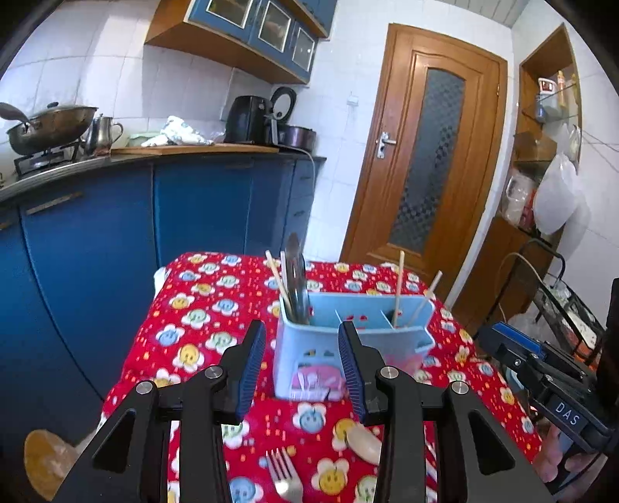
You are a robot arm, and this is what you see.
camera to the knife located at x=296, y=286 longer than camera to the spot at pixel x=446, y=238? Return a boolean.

false

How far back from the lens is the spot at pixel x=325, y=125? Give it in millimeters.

1425 millimeters

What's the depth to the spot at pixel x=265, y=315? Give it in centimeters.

35.7 centimeters

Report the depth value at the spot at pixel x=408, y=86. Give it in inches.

42.8 inches

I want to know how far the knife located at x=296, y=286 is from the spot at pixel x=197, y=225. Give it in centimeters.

63.1 centimeters

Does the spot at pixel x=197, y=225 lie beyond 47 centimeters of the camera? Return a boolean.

true

